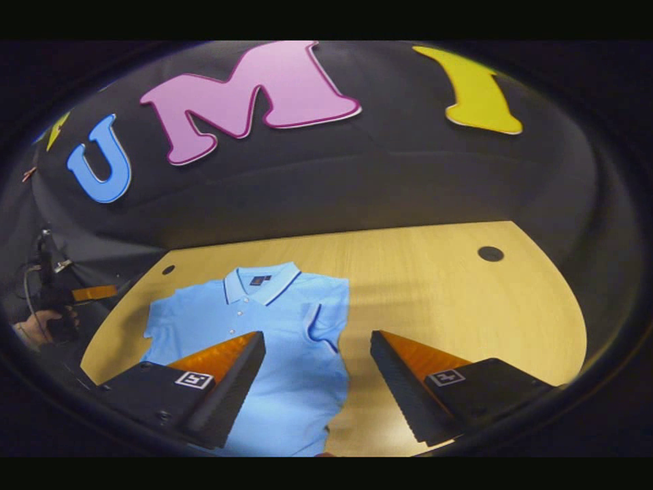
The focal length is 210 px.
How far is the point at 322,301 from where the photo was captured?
13.36 inches

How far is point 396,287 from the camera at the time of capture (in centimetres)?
33.6

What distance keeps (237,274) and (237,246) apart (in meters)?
0.153

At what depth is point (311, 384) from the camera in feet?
0.691

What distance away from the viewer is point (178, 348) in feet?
0.875

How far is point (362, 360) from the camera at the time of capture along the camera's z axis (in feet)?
0.767

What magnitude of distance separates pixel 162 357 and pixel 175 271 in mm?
335

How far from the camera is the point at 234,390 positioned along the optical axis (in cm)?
6.5

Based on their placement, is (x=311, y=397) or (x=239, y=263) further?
(x=239, y=263)

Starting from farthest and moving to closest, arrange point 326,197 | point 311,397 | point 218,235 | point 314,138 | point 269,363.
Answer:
point 218,235, point 326,197, point 314,138, point 269,363, point 311,397

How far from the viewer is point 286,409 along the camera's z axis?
17.4 centimetres

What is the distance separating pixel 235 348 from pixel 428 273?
347 millimetres

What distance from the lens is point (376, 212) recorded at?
452mm

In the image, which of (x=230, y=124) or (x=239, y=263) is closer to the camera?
(x=230, y=124)

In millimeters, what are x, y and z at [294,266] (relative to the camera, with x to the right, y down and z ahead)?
(-66, 50, 421)

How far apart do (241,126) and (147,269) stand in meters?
0.625

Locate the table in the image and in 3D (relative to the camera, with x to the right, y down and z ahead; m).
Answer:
(464,306), at (0.230, 0.107, 0.263)

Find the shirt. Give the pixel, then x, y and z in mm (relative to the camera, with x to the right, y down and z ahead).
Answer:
(259, 326), at (-112, 154, 309)

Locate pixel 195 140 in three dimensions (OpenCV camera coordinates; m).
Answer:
(-0.246, -0.241, 0.278)
